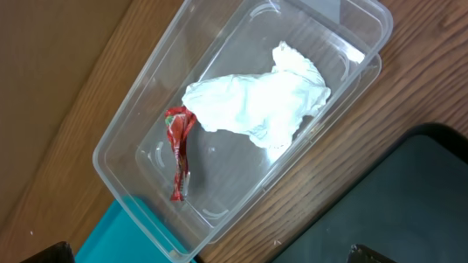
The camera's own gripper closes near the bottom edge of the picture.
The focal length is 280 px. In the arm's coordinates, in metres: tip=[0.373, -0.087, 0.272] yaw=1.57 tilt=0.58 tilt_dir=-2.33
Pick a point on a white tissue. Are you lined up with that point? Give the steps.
White tissue: at (255, 106)
Spot straight below the gripper: (307, 174)
Error right in the image: about -0.057 m
Error up in the image: about 0.082 m
Image right, in the arm's axes = (cos(yaw), sin(yaw)) = (cos(1.57), sin(1.57)) = (0.001, 1.000)
Image up, in the arm's axes = (-sin(yaw), cos(yaw)) = (-1.000, 0.001)
Move = error right * image right + error up * image up = -0.057 * (0.001, 1.000) + 0.082 * (-1.000, 0.001) = (-0.082, -0.057) m
Goal = tip + move = (0.373, -0.087) + (-0.082, -0.057) = (0.291, -0.144) m
Length of the move = sqrt((-0.082)^2 + (-0.057)^2) = 0.100 m
Lined up (within 0.02 m)? 0.100 >= 0.02, so no
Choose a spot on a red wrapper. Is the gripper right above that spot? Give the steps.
Red wrapper: at (179, 116)
Spot straight below the gripper: (307, 174)
Error right in the image: about -0.170 m
Error up in the image: about 0.075 m
Image right, in the arm's axes = (cos(yaw), sin(yaw)) = (cos(1.57), sin(1.57)) = (0.001, 1.000)
Image up, in the arm's axes = (-sin(yaw), cos(yaw)) = (-1.000, 0.001)
Move = error right * image right + error up * image up = -0.170 * (0.001, 1.000) + 0.075 * (-1.000, 0.001) = (-0.075, -0.170) m
Goal = tip + move = (0.373, -0.087) + (-0.075, -0.170) = (0.298, -0.257) m
Length of the move = sqrt((-0.075)^2 + (-0.170)^2) = 0.186 m
Lined up (within 0.02 m)? 0.186 >= 0.02, so no
